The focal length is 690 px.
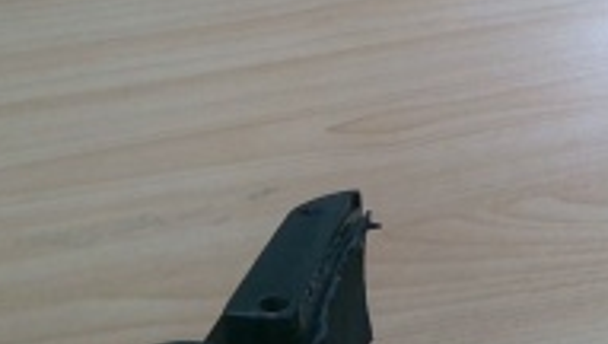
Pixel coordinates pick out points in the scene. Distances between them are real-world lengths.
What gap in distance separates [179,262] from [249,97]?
83 millimetres

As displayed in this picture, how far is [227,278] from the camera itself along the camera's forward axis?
23.5cm

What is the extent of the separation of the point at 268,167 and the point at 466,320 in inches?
3.81

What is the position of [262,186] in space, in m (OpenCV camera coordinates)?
(-0.014, 0.005, 0.261)

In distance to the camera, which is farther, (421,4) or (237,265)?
(421,4)

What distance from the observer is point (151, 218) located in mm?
257

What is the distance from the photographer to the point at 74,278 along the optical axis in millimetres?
244

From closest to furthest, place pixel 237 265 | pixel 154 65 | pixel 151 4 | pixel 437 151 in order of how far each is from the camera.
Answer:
pixel 237 265 < pixel 437 151 < pixel 154 65 < pixel 151 4

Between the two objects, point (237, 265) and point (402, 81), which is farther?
point (402, 81)

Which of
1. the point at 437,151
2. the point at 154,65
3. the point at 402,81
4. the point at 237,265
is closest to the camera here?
the point at 237,265

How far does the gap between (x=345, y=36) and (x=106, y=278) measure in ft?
0.48

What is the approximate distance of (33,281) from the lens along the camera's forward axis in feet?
0.80

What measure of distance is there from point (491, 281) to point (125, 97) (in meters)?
0.17

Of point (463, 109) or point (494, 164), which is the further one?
point (463, 109)

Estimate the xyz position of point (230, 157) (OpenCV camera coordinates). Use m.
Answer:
(-0.026, -0.005, 0.273)

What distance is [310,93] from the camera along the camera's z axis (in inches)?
11.52

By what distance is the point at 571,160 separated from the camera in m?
0.25

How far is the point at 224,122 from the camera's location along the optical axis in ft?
0.94

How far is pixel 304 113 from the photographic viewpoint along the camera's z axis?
285 mm

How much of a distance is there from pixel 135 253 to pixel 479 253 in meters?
0.12

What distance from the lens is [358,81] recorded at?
0.29 m

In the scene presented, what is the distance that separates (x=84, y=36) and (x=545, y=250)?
8.80 inches

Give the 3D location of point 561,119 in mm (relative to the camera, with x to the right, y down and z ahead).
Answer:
(104, -22, 267)
